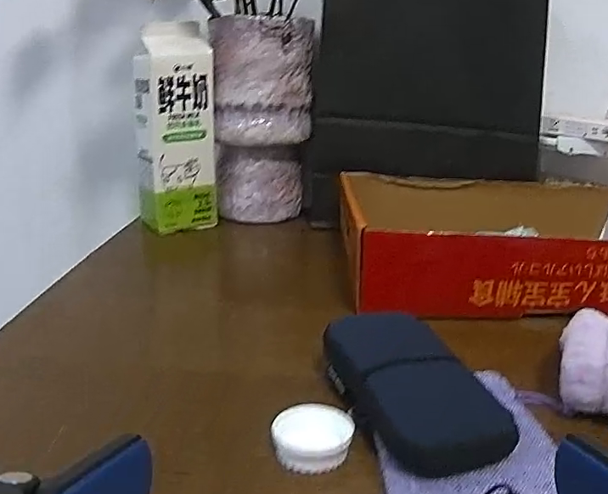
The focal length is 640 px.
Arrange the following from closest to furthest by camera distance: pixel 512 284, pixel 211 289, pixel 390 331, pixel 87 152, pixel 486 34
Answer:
pixel 390 331
pixel 512 284
pixel 211 289
pixel 486 34
pixel 87 152

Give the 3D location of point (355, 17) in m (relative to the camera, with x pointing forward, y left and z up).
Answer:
(0.663, -0.053, 0.253)

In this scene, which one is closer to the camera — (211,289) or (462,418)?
(462,418)

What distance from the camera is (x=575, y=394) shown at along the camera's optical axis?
13.10 inches

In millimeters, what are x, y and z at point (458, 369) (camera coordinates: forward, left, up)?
(341, -86, -68)

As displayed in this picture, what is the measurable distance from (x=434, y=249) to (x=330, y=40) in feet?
1.05

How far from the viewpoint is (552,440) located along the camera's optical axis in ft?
1.05

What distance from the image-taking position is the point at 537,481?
0.28m

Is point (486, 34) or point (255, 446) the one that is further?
point (486, 34)

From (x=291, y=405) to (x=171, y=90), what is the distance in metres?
0.41

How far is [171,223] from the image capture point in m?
0.69

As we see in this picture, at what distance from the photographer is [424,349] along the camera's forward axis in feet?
1.18

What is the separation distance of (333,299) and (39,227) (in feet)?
1.87

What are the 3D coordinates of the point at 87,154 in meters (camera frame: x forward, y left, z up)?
(0.855, 0.308, 0.133)

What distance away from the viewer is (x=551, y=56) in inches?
29.35

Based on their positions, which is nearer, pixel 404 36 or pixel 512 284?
pixel 512 284

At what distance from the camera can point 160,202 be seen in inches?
26.87

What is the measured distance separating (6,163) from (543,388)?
0.81 metres

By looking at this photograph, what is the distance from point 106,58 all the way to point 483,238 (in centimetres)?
59.5

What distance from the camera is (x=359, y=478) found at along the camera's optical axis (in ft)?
0.97

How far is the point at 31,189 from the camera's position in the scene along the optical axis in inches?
34.68

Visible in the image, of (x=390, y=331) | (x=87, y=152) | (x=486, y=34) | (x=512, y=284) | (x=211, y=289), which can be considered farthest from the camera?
(x=87, y=152)

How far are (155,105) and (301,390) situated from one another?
0.39 metres
